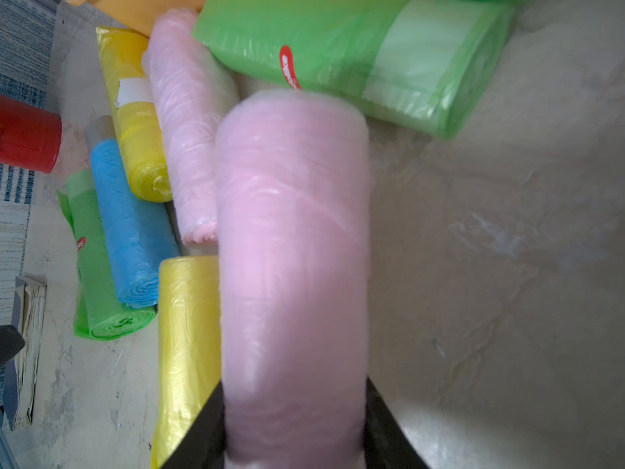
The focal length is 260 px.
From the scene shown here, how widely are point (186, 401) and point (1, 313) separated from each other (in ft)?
2.03

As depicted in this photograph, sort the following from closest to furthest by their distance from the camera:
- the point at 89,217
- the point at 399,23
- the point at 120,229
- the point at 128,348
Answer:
the point at 399,23 → the point at 120,229 → the point at 89,217 → the point at 128,348

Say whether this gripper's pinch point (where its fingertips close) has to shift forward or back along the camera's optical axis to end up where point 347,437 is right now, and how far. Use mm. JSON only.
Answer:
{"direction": "back", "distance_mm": 18}

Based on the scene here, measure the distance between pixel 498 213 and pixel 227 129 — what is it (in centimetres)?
10.9

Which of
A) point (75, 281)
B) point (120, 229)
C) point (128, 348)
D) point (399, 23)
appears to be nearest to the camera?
point (399, 23)

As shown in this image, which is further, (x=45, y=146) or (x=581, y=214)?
(x=45, y=146)

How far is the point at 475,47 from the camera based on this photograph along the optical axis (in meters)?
0.09

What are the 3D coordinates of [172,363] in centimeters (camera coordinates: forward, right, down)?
(13.8, -7.7, 6.5)

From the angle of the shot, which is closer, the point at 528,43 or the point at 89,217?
the point at 528,43

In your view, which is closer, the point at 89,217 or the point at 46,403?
the point at 89,217

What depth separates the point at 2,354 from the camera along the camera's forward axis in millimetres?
150

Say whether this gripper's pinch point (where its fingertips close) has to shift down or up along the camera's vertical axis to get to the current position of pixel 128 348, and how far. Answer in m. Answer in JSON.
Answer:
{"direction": "down", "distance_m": 0.051}

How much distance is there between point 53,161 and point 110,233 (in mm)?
339

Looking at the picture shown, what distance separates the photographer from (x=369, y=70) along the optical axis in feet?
0.33

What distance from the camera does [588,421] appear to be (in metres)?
0.10

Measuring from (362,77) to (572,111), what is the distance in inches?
3.08

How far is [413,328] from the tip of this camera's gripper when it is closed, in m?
0.06

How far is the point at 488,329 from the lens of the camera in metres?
0.11

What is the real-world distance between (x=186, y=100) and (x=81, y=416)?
342 mm

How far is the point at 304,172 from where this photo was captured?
7.6 centimetres

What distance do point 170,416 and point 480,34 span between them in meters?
0.20

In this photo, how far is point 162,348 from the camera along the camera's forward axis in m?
0.14

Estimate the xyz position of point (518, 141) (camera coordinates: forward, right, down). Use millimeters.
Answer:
(112, 82, -35)

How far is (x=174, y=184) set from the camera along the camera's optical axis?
0.15 meters

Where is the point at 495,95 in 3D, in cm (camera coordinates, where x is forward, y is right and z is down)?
(11.4, 7.5, -5.3)

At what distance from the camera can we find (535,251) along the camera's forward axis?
4.19 inches

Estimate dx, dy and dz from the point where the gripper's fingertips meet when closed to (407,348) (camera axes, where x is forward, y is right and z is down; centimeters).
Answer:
(2.9, 5.0, -0.2)
